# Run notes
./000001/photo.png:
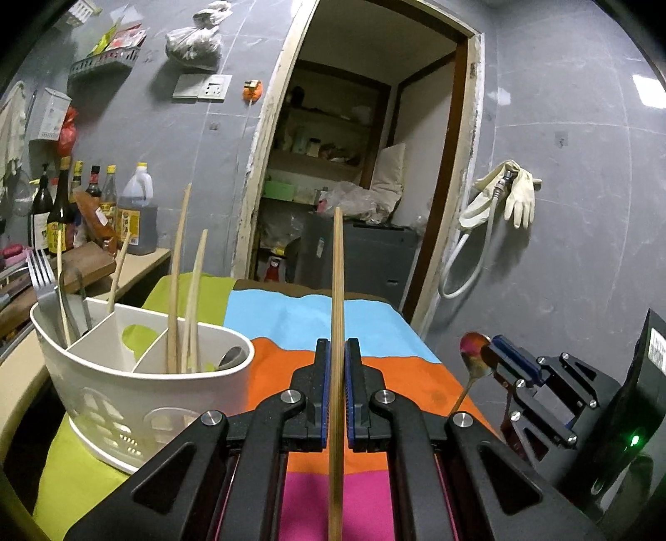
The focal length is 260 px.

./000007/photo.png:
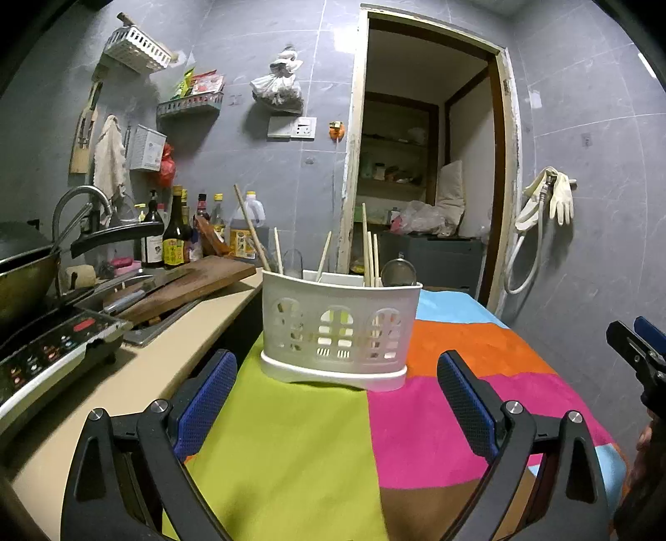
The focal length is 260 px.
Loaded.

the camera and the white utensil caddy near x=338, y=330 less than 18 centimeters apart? No.
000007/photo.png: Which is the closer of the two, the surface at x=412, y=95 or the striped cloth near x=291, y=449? The striped cloth near x=291, y=449.
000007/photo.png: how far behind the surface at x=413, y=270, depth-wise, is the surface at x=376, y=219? Just about 182.8 centimeters.
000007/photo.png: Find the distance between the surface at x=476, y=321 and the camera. The surface at x=476, y=321 sits about 48.7 centimeters away.
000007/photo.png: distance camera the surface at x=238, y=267 About 58.1 centimeters.
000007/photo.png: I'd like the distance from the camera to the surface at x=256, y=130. Somewhere near 78.4 centimeters.
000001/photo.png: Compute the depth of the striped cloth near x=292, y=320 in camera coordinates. About 40.8 centimeters from the camera.
